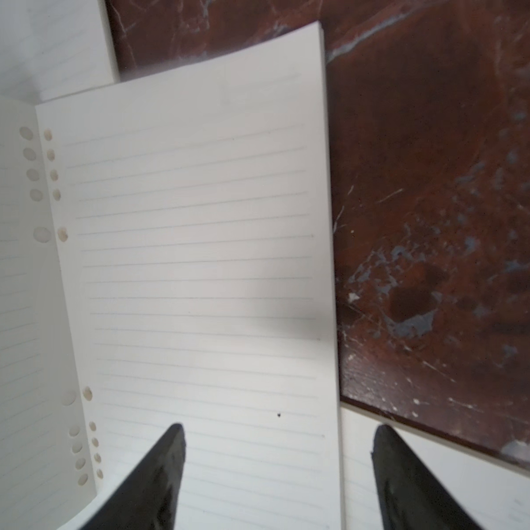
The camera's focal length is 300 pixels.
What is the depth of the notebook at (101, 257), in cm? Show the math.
Real size ≈ 22.0 cm
Edges: (101, 87), (102, 494)
Size in pixels = √((102 - 101)² + (494 - 87)²) = 407 px
Depth = focal length · real size / size in pixels = 300 · 22.0 / 407 = 16.2 cm
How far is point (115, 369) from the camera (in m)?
0.167
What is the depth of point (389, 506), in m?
0.083
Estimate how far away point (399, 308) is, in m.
0.120
